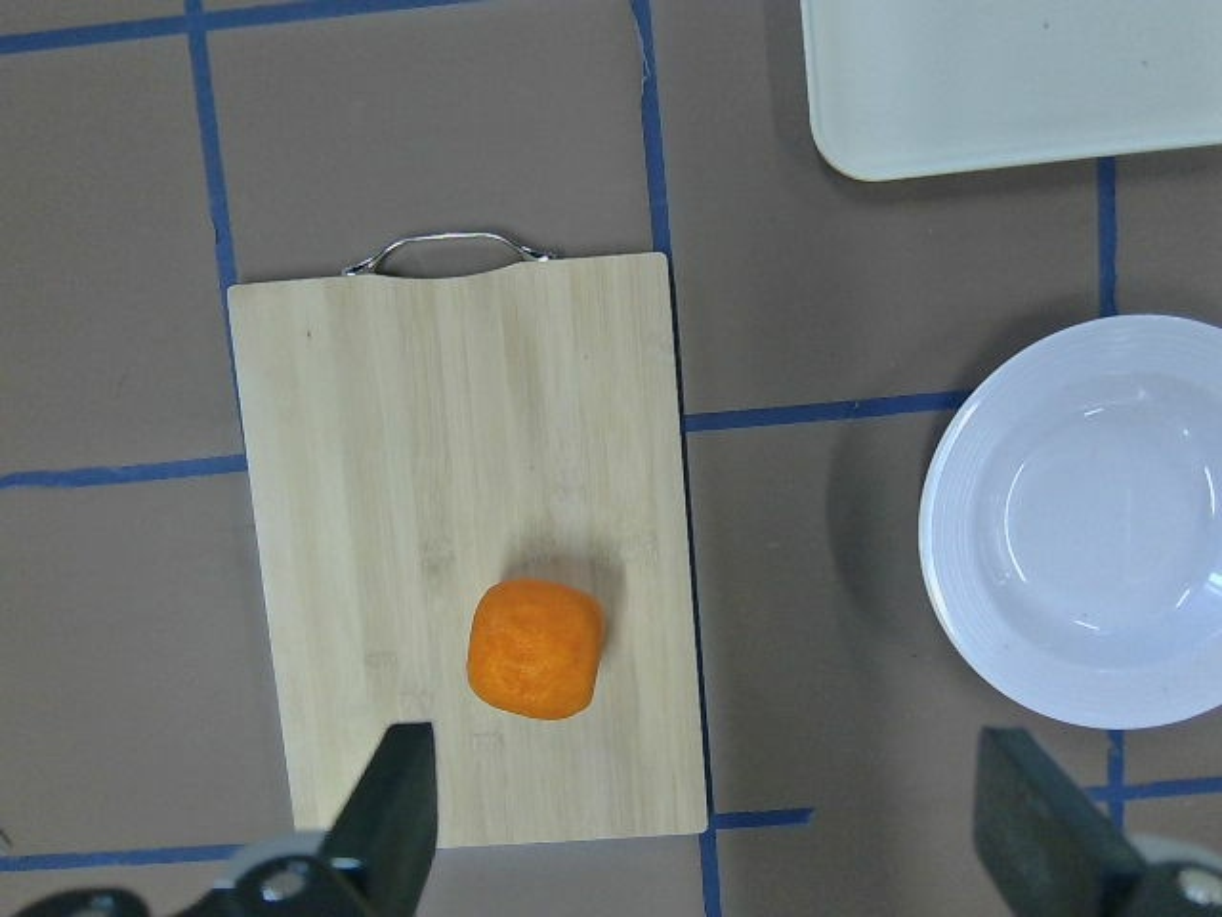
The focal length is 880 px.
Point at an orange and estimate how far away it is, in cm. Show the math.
Pixel: (537, 652)
Edge pixels: (522, 717), (549, 582)
Apparent size = sqrt((549 - 522)^2 + (717 - 582)^2) = 138 px
True size ≈ 6.5 cm
Distance = focal length * true size / apparent size = 880 * 6.5 / 138 = 41.4 cm
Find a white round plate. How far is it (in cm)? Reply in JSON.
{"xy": [1079, 522], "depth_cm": 43.7}
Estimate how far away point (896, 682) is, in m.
0.471
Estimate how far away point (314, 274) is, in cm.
45.3
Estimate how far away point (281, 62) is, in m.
0.428
